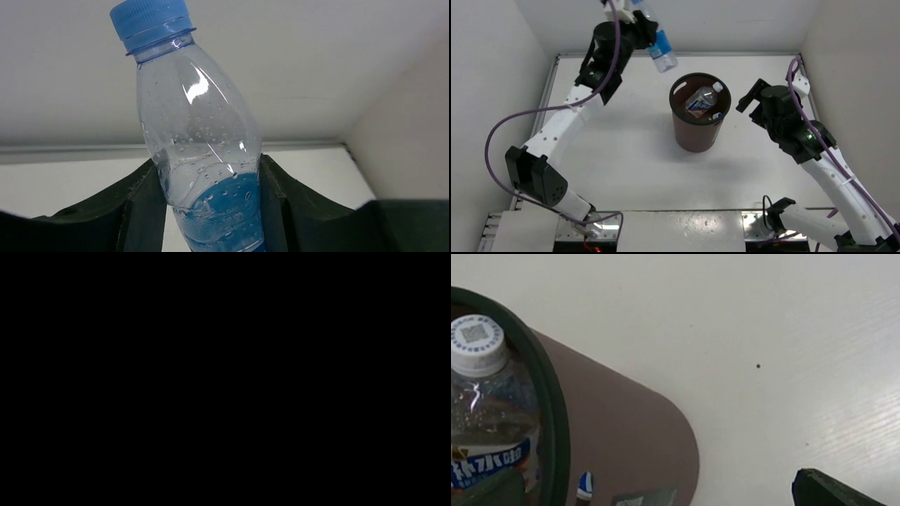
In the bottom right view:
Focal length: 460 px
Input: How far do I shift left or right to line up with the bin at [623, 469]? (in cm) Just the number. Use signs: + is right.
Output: -2.1
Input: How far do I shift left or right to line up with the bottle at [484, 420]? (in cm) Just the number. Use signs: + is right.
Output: -9.8
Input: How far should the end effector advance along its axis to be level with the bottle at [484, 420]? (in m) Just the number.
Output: 0.085
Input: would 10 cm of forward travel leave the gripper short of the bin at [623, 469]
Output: No.
